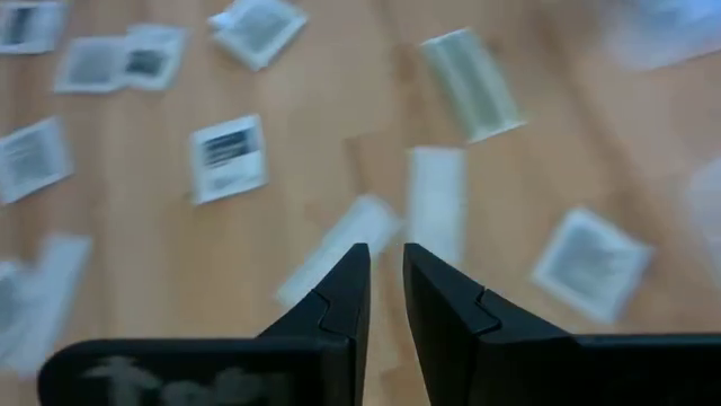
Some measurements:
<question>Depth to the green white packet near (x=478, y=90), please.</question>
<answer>26 cm</answer>
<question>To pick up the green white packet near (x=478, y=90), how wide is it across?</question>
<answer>4 cm</answer>
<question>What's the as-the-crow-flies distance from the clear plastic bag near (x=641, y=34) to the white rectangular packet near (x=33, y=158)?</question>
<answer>46 cm</answer>
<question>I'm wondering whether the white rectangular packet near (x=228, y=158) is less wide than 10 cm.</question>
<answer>Yes</answer>
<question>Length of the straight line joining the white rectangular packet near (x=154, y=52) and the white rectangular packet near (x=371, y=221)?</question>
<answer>22 cm</answer>
